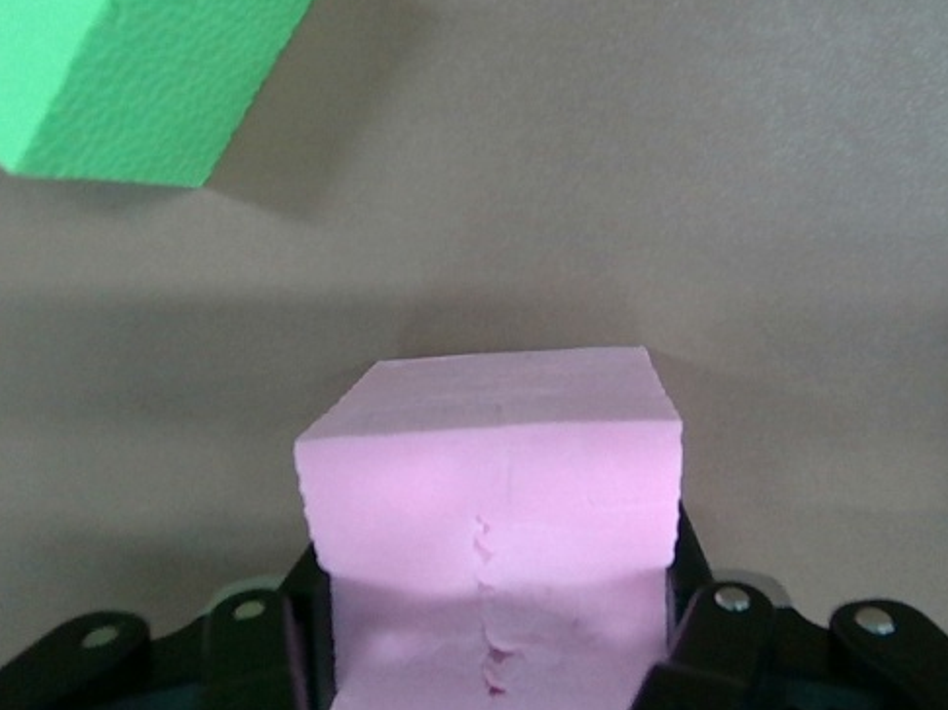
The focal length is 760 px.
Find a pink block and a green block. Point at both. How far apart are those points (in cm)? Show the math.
Pink block: at (488, 492), depth ≈ 12.1 cm
Green block: at (116, 6), depth ≈ 12.4 cm
Gap in the image plane ≈ 10.1 cm
Depth gap = 12.4 − 12.1 = 0.3 cm
Distance = √(gap in the image plane² + depth gap²) = √(10.1² + 0.3²) = 10.1 cm
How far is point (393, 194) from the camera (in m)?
0.181
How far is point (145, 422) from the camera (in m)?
0.188
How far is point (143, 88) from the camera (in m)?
0.142
